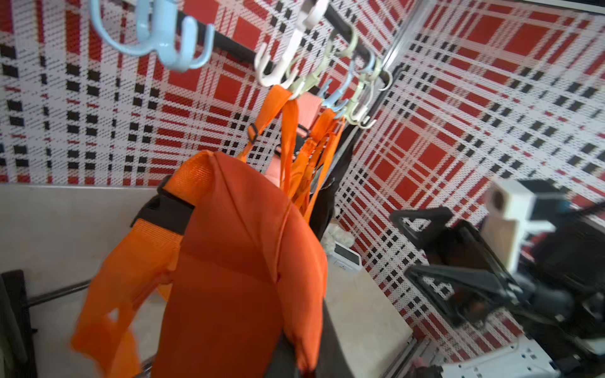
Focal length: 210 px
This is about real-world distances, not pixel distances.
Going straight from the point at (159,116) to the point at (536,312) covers 31.5 in.
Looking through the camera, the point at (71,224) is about 18.4 in away.
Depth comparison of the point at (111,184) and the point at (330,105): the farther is the point at (111,184).
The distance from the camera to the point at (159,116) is 22.8 in.
